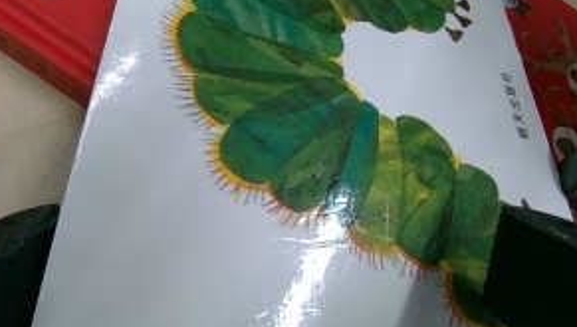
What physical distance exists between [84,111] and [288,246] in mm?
69

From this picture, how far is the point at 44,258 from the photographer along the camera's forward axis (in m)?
0.068

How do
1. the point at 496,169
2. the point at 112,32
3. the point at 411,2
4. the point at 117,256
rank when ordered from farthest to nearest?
the point at 411,2
the point at 496,169
the point at 112,32
the point at 117,256

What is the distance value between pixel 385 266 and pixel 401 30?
0.071 m

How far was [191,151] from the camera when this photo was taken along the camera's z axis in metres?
0.083

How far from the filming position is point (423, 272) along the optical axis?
90 mm

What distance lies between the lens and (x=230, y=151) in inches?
3.38

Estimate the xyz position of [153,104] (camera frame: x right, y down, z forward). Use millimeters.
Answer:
(-27, -12, 85)

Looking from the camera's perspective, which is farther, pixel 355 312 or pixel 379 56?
pixel 379 56

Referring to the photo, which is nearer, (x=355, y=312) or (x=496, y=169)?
(x=355, y=312)

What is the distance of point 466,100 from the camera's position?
4.86 inches

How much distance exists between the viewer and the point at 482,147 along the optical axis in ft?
0.378

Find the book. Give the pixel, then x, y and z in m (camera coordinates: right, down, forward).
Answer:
(294, 199), at (0.001, 0.007, 0.086)

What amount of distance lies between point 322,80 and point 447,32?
0.056 m

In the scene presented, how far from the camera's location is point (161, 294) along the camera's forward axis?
6.9 cm

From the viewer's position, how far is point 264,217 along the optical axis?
0.269 feet

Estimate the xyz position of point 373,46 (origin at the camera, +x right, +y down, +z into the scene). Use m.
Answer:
(0.022, -0.030, 0.118)

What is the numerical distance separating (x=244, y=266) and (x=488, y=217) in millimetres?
61
